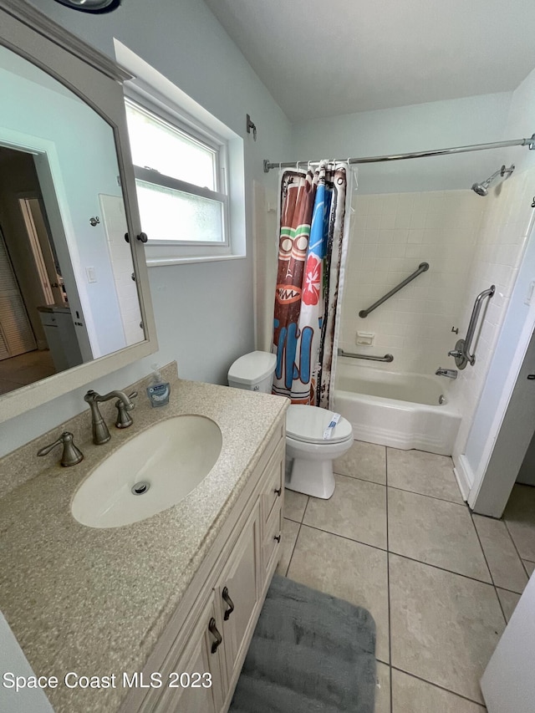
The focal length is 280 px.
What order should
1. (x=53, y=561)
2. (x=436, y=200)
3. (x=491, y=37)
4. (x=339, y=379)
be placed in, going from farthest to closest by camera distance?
(x=339, y=379)
(x=436, y=200)
(x=491, y=37)
(x=53, y=561)

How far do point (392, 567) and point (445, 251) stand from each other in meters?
2.15

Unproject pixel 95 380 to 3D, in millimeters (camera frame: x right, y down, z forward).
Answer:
(-548, 77, 899)

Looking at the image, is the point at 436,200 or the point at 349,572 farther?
the point at 436,200

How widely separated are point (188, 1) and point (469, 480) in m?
2.56

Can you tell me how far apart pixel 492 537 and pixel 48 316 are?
2.13 metres

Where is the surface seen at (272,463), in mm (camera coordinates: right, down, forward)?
(17, 387, 1021)

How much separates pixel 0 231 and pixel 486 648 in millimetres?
2004

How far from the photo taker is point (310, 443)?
4.93ft

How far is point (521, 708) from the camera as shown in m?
0.73

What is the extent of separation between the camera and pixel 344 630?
42.9 inches

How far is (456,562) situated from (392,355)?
1.57 meters

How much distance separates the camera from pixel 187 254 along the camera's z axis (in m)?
1.36

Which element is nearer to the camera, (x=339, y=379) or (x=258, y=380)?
(x=258, y=380)

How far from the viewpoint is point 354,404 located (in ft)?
6.79

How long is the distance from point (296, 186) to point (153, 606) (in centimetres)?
189

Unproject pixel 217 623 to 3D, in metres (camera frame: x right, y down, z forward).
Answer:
(-0.12, 0.65, 0.68)

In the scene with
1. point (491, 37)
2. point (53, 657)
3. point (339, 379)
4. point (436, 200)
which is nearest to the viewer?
point (53, 657)

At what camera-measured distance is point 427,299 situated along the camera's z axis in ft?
7.62

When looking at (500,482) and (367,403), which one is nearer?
(500,482)

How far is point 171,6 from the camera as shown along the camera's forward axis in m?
0.97

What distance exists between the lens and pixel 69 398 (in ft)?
2.72

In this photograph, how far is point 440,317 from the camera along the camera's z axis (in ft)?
7.61
